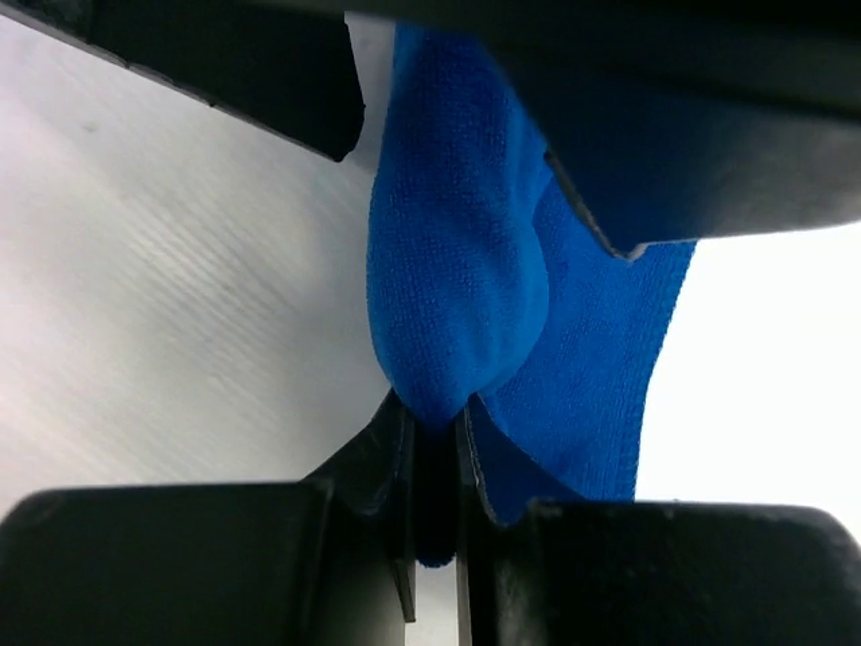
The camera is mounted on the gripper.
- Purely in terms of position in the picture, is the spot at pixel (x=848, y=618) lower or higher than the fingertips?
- lower
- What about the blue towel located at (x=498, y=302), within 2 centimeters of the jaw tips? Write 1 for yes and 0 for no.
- 0
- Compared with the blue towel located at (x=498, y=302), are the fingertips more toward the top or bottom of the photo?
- bottom
